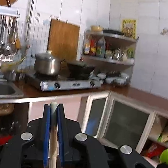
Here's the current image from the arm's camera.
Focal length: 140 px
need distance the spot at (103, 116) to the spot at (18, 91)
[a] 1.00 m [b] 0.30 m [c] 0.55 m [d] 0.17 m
a
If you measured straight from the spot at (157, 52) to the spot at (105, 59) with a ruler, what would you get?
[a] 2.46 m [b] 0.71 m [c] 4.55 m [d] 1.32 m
b
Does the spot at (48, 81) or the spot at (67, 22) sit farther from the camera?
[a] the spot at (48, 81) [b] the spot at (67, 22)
b
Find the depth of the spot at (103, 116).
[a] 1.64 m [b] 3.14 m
a
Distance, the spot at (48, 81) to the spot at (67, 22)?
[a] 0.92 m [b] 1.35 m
a
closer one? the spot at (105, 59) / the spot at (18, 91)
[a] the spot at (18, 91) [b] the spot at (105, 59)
a
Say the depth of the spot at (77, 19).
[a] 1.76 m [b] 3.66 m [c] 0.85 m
a
